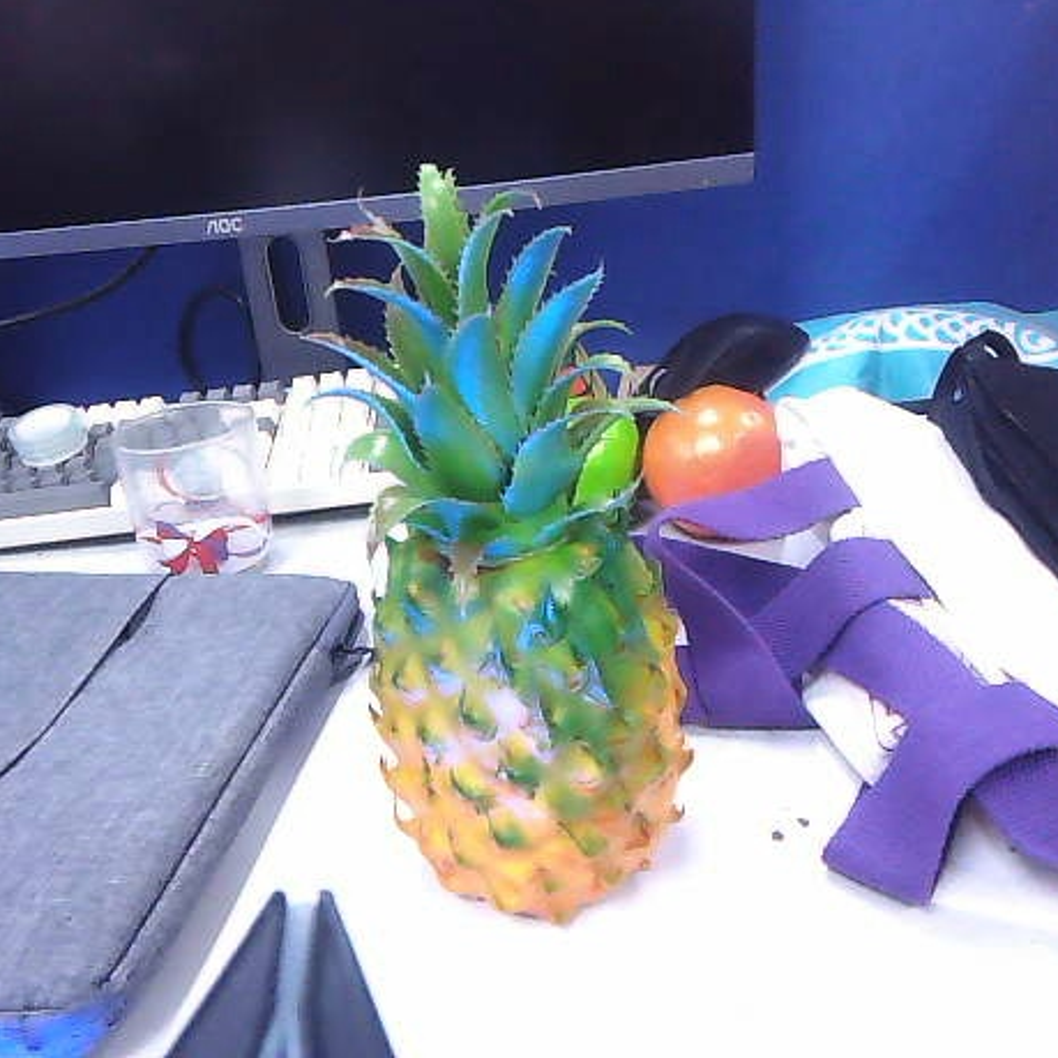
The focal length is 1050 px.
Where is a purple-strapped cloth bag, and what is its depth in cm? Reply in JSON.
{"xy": [907, 690], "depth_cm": 33.8}
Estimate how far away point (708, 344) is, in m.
0.602
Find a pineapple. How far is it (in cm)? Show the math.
Position in the image: (531, 713)
Edge pixels: (464, 210), (572, 916)
Size in pixels = √((572 − 464)² + (916 − 210)²) = 714 px
Physical size ≈ 21.4 cm
Distance = focal length × physical size ÷ size in pixels = 1050 × 21.4 ÷ 714 = 31.5 cm
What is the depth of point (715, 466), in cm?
51.4
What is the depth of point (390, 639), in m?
0.312
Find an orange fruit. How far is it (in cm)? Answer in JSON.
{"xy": [711, 443], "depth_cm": 51.5}
